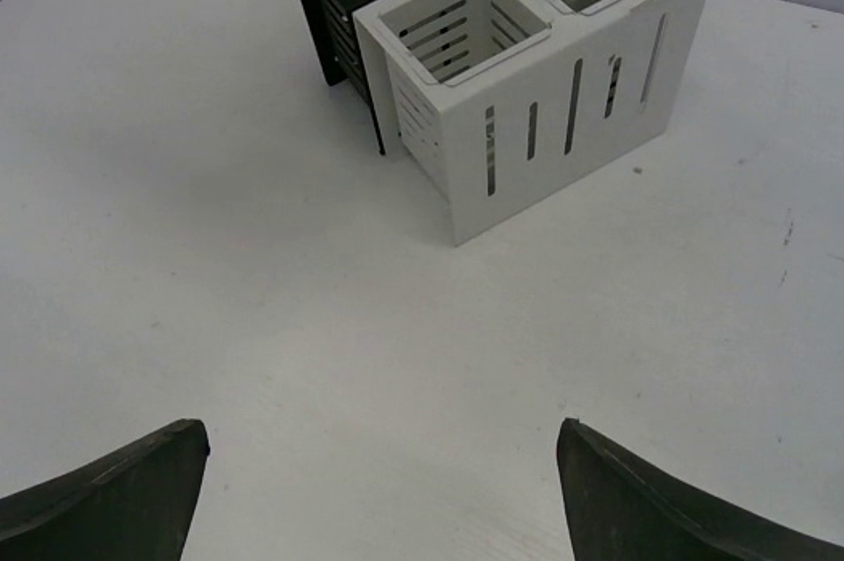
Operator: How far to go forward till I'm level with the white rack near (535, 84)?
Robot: Around 278 millimetres.
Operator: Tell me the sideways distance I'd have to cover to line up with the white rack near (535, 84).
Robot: 80 millimetres to the right.
